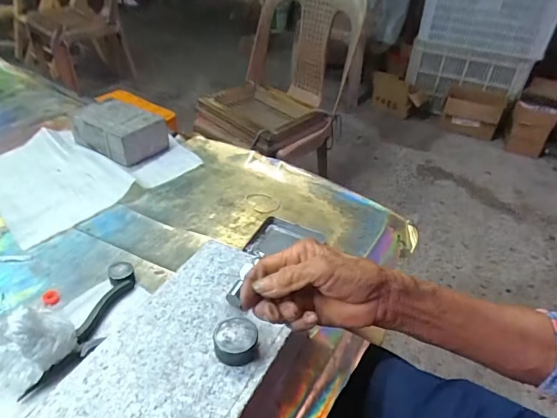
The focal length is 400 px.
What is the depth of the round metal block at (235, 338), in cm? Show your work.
Opposite edges: (235, 317), (235, 366)
Physical size ≈ 4.4 cm
Apparent size = 366 - 317 = 49 px
Depth = focal length × physical size / apparent size = 400 × 4.4 / 49 = 35.9 cm
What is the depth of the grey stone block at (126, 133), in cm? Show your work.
Opposite edges: (75, 114), (166, 149)
Physical size ≈ 19.3 cm
Apparent size = √((166 - 75)² + (149 - 114)²) = 97 px
Depth = focal length × physical size / apparent size = 400 × 19.3 / 97 = 79.6 cm
